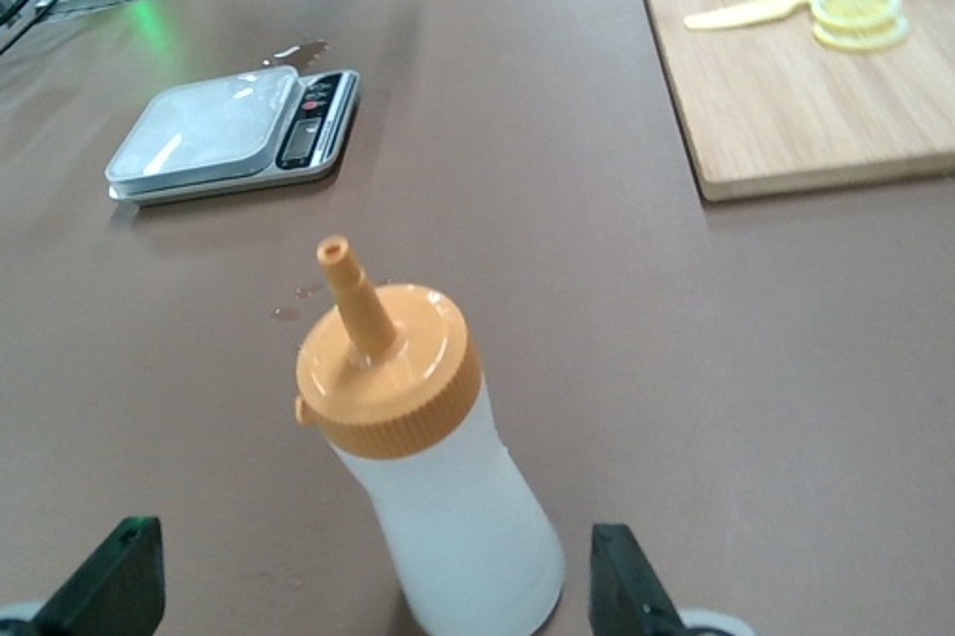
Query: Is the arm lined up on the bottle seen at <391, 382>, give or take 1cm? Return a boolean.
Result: false
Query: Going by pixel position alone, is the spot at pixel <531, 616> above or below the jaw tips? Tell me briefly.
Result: The spot at pixel <531, 616> appears below the jaw tips in the photo.
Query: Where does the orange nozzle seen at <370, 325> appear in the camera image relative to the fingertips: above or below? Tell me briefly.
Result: The orange nozzle seen at <370, 325> appears above the fingertips in the camera image.
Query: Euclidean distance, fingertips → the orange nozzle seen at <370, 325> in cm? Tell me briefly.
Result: My estimate: 6cm.
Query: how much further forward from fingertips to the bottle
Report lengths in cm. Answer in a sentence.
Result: The bottle is 4cm ahead.
